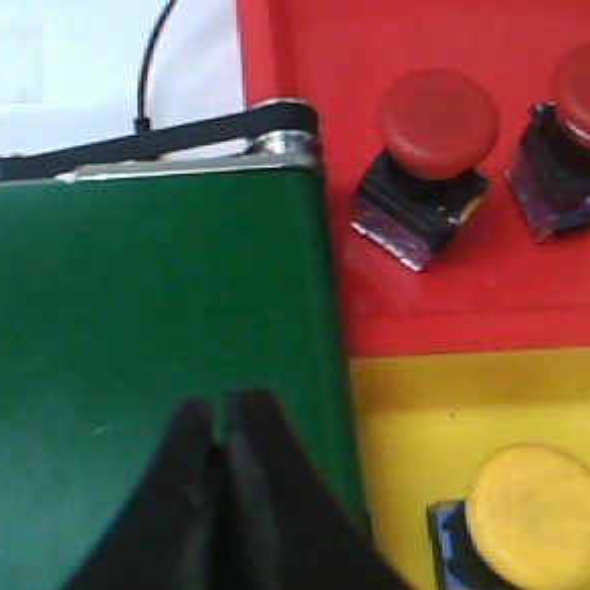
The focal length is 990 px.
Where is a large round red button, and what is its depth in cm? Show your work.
Pixel: (437, 116)
Edges: (396, 82), (476, 162)
Size in pixels = sqrt((476 - 396)^2 + (162 - 82)^2) = 113 px
Physical size: about 3.6 cm
Depth = focal length * physical size / size in pixels = 990 * 3.6 / 113 = 31.5 cm
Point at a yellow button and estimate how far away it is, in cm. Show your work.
Pixel: (540, 518)
Edges: (492, 566), (589, 469)
Size in pixels = sqrt((589 - 492)^2 + (566 - 469)^2) = 137 px
Physical size: about 3.6 cm
Depth = focal length * physical size / size in pixels = 990 * 3.6 / 137 = 26.0 cm
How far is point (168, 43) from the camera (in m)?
0.425
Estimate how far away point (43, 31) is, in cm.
42.9
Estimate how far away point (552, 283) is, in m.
0.364
